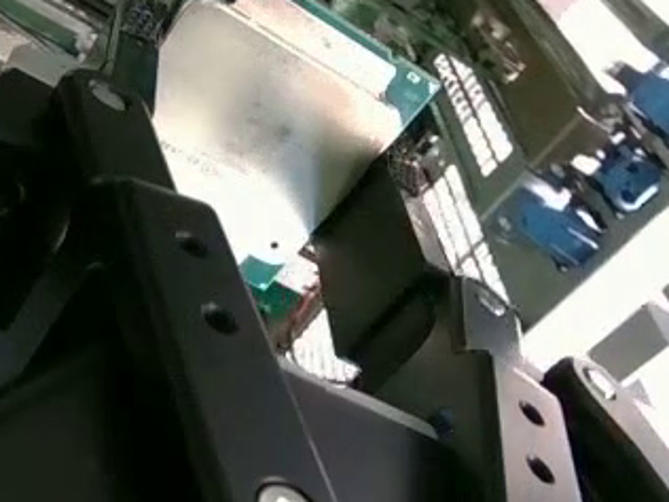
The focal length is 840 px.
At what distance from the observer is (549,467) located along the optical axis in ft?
0.324

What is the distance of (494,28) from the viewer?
281mm

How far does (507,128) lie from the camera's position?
0.256 metres

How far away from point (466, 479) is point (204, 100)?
0.081 metres

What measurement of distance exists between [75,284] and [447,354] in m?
0.053

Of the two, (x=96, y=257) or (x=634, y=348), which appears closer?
(x=96, y=257)

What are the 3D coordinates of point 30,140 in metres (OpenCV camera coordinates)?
(-0.039, -0.014, 0.104)

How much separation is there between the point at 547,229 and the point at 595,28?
0.194ft

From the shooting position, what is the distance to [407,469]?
9.4 centimetres

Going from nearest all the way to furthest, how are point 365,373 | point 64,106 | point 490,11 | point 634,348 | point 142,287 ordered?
point 142,287 → point 64,106 → point 365,373 → point 490,11 → point 634,348

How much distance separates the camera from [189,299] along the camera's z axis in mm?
82

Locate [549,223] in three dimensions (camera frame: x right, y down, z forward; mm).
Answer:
(56, -7, 236)

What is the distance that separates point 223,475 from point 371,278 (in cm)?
8.4

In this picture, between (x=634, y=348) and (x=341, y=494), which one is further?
(x=634, y=348)

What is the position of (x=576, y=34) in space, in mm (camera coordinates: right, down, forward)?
(68, -62, 255)

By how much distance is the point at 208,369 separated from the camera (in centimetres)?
7.6

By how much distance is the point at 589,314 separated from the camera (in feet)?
0.702

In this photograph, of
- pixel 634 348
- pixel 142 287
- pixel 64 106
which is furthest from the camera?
pixel 634 348

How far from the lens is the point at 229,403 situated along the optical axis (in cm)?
7.4

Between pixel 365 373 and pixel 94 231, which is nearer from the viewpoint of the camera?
pixel 94 231

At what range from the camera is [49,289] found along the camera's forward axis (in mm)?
97

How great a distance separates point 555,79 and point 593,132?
0.023 m

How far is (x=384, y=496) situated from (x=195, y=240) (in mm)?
34
